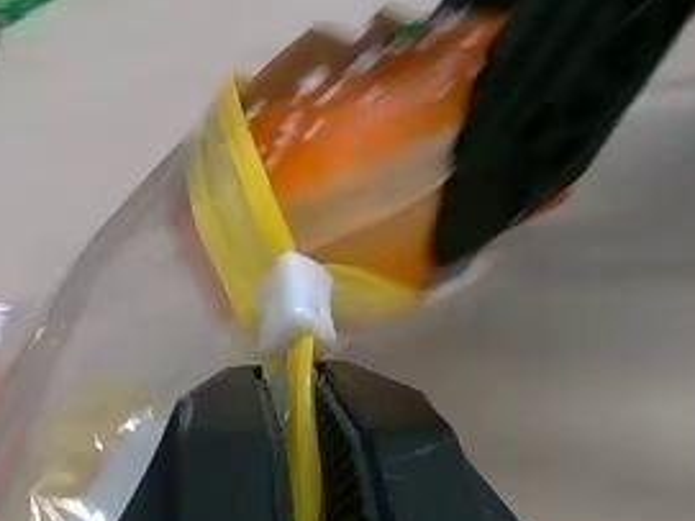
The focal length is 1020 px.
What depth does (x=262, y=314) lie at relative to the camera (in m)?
0.10

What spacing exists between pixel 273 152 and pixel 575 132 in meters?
0.05

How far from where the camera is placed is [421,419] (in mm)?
83

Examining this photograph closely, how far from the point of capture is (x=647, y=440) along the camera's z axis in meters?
0.21

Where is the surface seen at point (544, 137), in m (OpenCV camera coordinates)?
(0.031, -0.019, 0.172)

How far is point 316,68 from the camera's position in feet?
0.56

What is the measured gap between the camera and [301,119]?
0.529 feet

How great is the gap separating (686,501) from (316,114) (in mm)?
101

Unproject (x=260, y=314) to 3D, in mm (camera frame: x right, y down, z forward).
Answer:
(-9, 6, 100)

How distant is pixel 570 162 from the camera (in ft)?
0.58

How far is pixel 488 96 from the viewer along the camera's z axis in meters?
0.17

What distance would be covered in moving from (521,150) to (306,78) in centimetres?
3.6

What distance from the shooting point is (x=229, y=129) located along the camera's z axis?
141 mm

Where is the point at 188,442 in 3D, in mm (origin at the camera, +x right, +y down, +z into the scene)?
(-12, 14, 78)

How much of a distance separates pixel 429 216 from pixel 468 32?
31 millimetres

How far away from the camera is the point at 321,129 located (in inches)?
6.28
